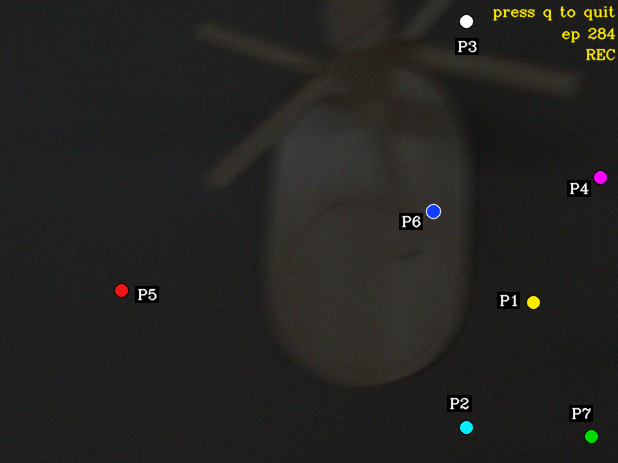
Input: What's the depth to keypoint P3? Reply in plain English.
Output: The depth is 62.6 centimetres.
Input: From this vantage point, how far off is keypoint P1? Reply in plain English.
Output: About 62.3 centimetres.
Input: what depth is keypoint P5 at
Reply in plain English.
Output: I'd estimate 64.9 centimetres.
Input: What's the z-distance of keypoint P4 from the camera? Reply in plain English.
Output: 61.8 centimetres.
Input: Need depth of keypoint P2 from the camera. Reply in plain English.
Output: Its depth is about 62.7 centimetres.
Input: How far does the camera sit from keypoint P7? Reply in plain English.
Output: Maybe 61.9 centimetres.
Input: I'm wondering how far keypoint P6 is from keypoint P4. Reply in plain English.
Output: Around 11.8 centimetres, point to point.
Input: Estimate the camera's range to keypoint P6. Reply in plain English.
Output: The depth is 61.6 centimetres.
